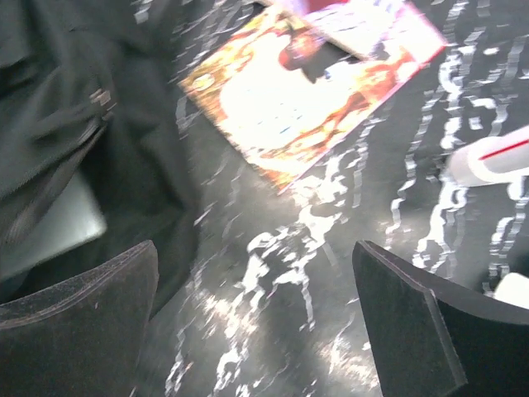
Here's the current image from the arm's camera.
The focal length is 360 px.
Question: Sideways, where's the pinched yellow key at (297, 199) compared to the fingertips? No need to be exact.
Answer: I can't spot any pinched yellow key.

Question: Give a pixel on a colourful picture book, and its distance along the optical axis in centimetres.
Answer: (307, 91), 31 centimeters

